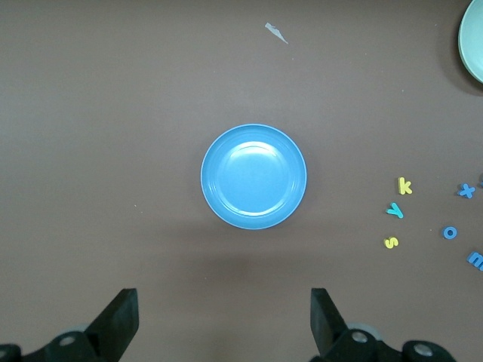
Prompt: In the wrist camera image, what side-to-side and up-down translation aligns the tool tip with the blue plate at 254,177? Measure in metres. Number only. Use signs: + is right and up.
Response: +0.030, +0.040

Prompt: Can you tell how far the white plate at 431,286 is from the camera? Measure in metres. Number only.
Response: Not in the image

